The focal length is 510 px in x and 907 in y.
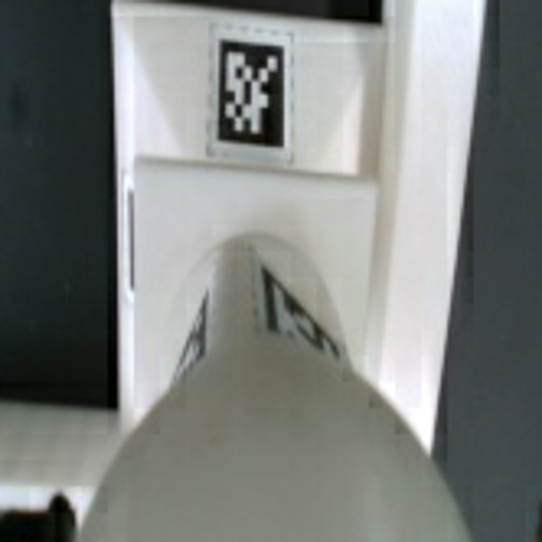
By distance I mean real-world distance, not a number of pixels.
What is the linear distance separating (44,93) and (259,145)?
0.240 feet

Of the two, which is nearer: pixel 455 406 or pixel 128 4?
pixel 128 4

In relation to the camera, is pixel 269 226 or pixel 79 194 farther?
pixel 79 194

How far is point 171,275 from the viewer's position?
121 mm

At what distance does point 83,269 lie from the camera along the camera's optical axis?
0.18 m

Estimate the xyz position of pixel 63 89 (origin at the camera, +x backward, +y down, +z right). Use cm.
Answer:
(-17.0, -3.4, -6.8)

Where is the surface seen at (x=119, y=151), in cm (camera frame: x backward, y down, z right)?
(-16.7, -2.2, -4.9)

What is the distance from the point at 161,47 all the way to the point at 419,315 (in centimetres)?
9.3

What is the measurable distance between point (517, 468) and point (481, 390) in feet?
0.09

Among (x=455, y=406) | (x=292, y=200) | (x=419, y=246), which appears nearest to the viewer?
(x=292, y=200)

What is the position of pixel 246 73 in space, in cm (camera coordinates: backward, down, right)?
(-16.0, -3.5, -0.8)

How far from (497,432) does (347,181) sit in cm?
12.6

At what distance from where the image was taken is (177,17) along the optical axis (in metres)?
0.16

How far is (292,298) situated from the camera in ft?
0.35

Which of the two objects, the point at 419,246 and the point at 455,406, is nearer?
the point at 419,246

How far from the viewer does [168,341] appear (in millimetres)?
121

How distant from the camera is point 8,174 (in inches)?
6.85

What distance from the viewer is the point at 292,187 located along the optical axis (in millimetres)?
119

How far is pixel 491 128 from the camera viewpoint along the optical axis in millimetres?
185

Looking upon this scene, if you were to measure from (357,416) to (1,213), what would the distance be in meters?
0.15

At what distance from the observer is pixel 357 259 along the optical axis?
123 mm

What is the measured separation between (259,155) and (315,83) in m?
0.02

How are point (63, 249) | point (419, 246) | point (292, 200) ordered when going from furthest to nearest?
point (63, 249), point (419, 246), point (292, 200)
